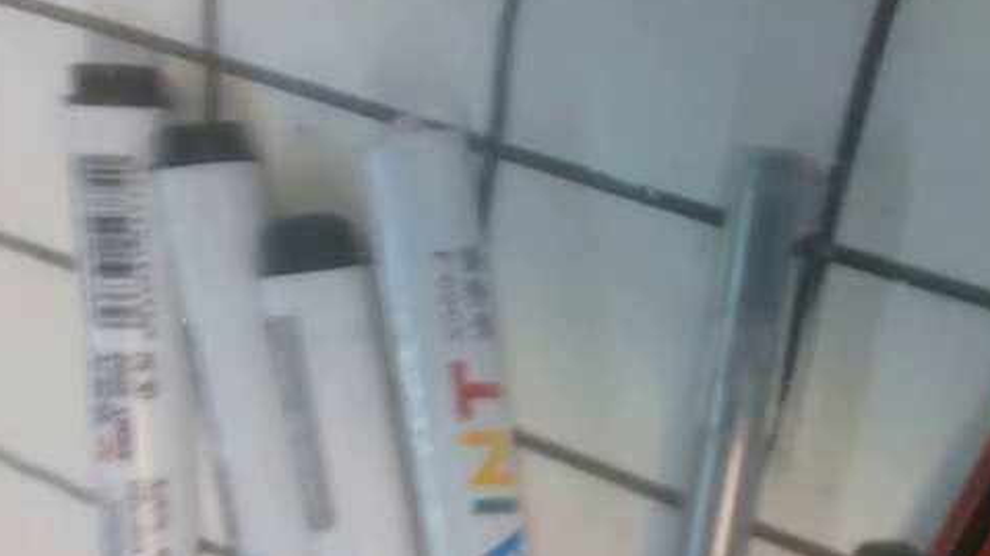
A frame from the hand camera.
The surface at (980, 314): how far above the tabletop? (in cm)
0.0 cm

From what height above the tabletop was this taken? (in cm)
16.0 cm

